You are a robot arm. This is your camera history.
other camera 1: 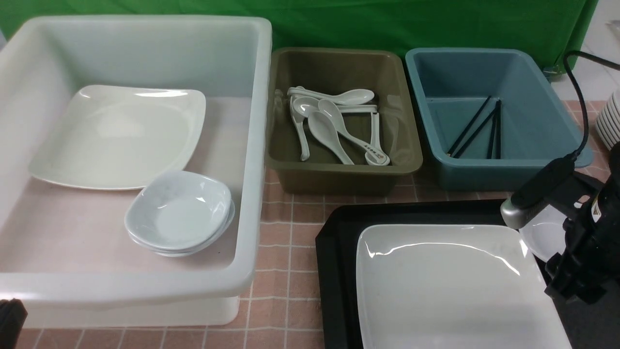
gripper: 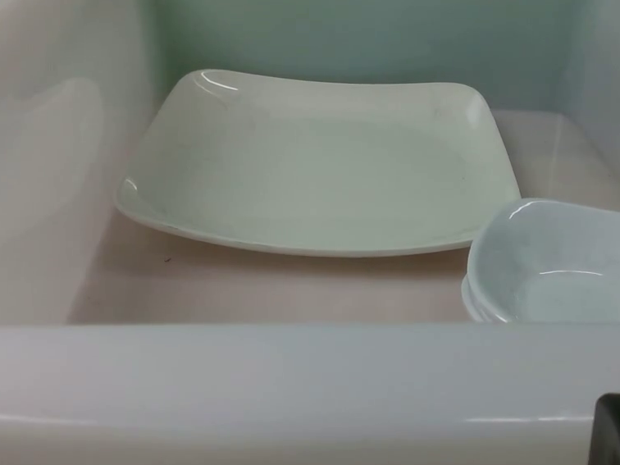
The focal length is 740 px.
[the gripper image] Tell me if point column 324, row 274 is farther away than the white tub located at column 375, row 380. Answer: Yep
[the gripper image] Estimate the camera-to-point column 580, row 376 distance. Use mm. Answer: Somewhere near 130 millimetres.
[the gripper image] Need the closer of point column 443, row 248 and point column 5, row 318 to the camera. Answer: Point column 5, row 318 is closer to the camera.
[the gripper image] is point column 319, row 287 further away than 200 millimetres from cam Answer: Yep
